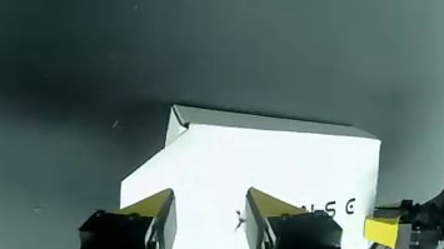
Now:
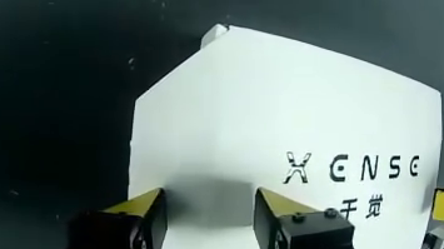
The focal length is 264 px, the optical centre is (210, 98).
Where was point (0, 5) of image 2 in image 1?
[1, 74]
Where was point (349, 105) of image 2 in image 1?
[280, 165]
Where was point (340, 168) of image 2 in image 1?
hidden
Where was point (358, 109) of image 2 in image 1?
[288, 167]
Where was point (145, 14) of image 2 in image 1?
[124, 86]
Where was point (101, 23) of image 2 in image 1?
[89, 93]
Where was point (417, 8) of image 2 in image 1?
[386, 46]
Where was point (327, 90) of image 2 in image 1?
[261, 158]
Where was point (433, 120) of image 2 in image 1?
[368, 162]
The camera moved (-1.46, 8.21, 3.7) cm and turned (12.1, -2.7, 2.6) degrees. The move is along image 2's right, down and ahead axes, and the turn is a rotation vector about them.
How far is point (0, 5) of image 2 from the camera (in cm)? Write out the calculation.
Match in image 1: (1, 74)
Lens distortion: too large to triangulate
Depth: about 12.2 cm
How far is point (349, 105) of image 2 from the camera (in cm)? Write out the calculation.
Match in image 1: (280, 165)
Lens distortion: too large to triangulate
Depth: about 13.5 cm
